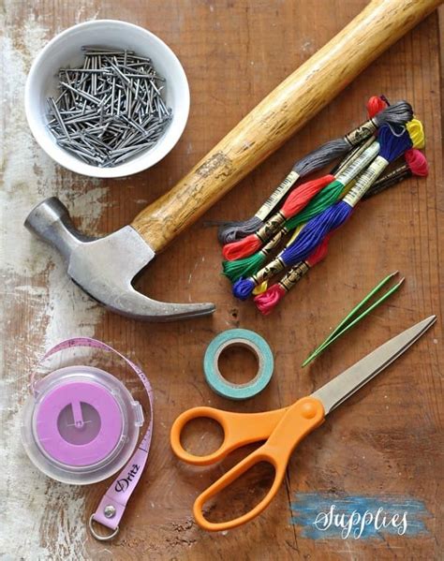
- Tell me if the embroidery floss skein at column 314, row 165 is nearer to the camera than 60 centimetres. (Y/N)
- N
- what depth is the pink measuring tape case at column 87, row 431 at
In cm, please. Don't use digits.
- eighty-eight centimetres
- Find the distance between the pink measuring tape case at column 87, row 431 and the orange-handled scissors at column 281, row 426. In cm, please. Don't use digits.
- thirteen centimetres
